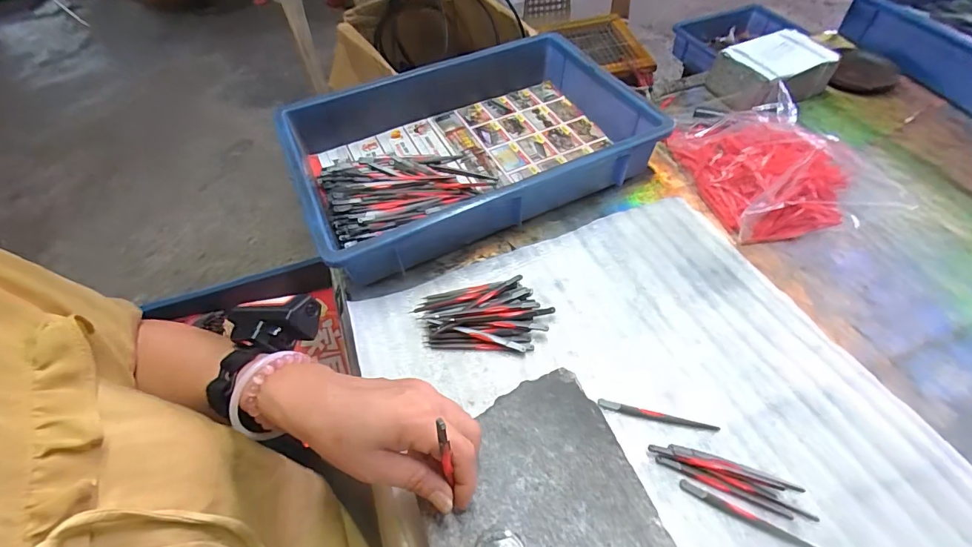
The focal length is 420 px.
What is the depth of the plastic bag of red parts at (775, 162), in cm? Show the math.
Endpoints: (664, 142), (914, 207)
True size ≈ 32.5 cm
Apparent size = √((914 − 664)² + (207 − 142)²) = 258 px
Depth = focal length × true size ÷ apparent size = 420 × 32.5 ÷ 258 = 52.9 cm
